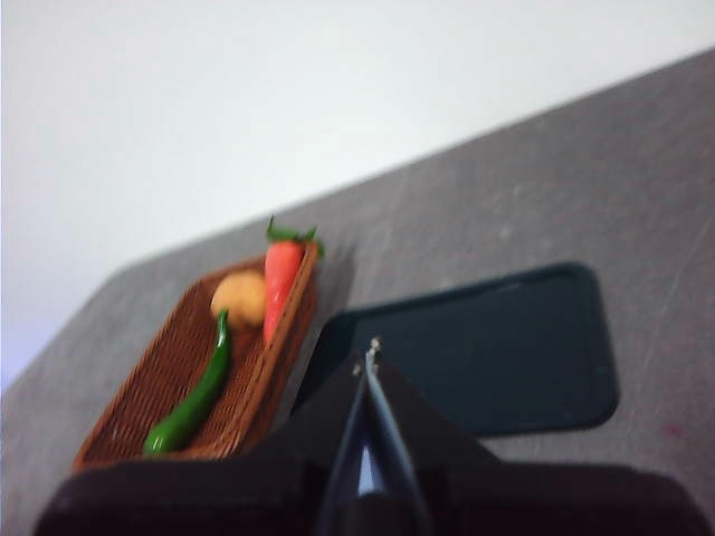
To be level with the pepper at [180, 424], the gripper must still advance 0.284 meters.
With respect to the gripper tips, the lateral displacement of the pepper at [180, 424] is 0.174 meters to the left.
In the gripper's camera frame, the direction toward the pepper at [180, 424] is down.
